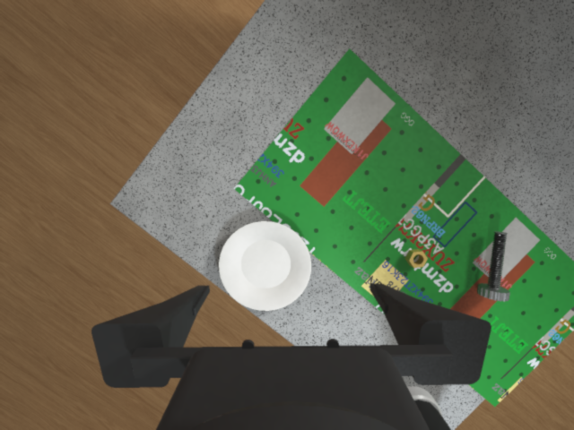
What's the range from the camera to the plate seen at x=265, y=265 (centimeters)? 37.4 centimeters.
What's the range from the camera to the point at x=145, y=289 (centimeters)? 128.6 centimeters.
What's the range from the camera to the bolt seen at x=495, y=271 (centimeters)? 36.1 centimeters.
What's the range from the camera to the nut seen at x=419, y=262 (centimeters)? 37.4 centimeters.
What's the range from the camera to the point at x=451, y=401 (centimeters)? 41.1 centimeters.
